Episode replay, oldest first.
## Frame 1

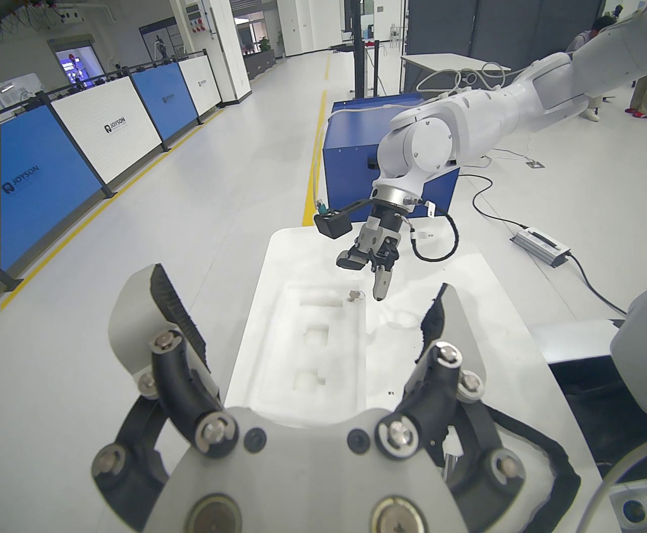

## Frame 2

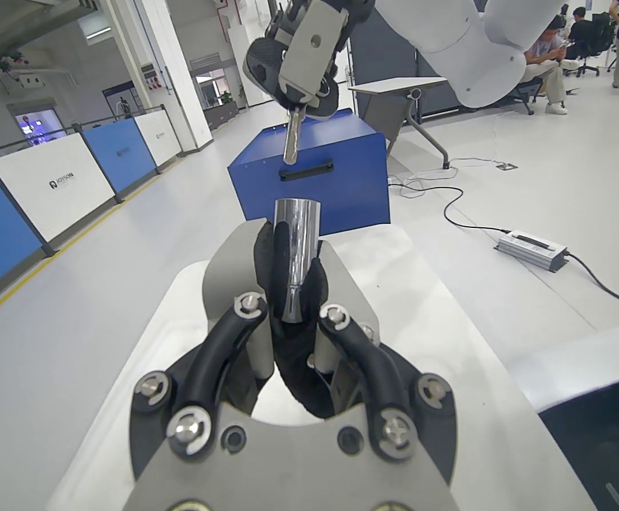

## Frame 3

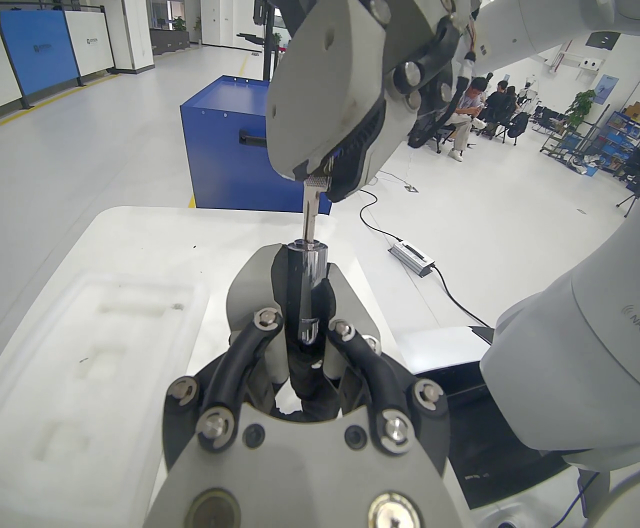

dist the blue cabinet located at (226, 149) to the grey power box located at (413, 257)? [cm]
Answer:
approx. 131 cm
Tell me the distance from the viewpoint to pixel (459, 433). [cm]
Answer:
approx. 60 cm
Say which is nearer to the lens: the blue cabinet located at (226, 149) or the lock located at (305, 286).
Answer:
the lock
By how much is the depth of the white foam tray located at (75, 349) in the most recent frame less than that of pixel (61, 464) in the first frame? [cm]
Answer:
59 cm
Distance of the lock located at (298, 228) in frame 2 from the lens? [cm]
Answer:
approx. 11 cm
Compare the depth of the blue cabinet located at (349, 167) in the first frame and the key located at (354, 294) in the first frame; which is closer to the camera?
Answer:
the key
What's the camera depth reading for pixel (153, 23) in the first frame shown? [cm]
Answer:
approx. 477 cm
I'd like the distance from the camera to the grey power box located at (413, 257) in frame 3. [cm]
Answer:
approx. 152 cm
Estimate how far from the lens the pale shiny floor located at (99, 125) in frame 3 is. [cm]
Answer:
approx. 242 cm
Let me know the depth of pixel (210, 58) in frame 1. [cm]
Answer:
approx. 482 cm
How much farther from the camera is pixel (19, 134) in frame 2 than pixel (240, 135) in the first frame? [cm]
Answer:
73 cm
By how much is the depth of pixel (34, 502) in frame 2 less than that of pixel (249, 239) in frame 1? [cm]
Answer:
102 cm
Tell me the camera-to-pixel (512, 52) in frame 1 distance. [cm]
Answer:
approx. 290 cm
